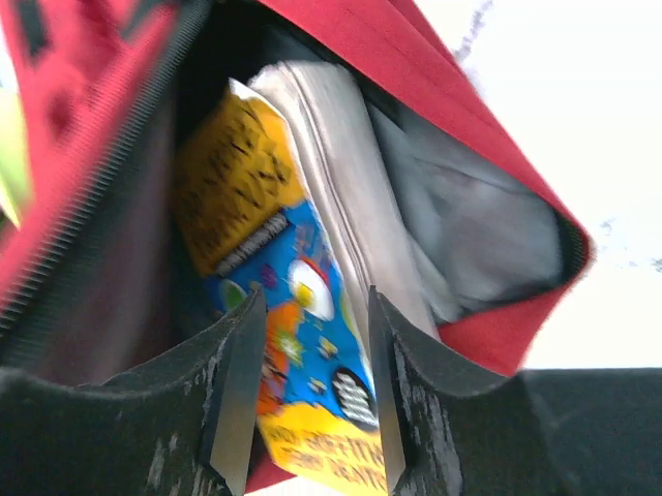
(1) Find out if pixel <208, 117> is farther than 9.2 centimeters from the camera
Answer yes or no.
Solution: yes
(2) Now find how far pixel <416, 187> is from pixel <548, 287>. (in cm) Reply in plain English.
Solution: That's roughly 7.2 centimeters.
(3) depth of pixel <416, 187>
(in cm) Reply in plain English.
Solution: Estimated at 18.6 centimeters.
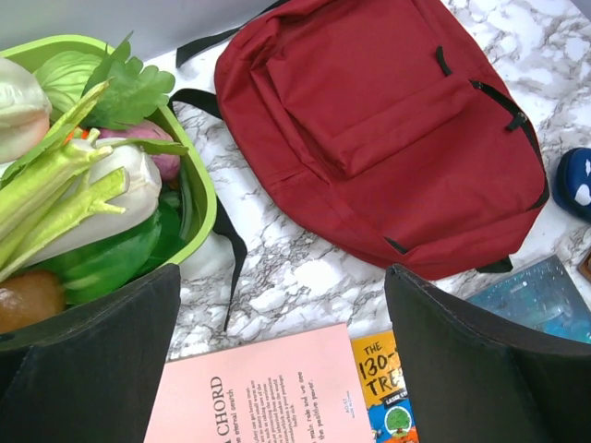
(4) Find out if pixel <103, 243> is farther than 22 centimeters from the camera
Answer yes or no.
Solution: yes
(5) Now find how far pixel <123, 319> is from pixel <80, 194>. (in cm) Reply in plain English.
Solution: That's roughly 17.2 centimeters.
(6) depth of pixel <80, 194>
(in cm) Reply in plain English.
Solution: Estimated at 23.6 centimeters.
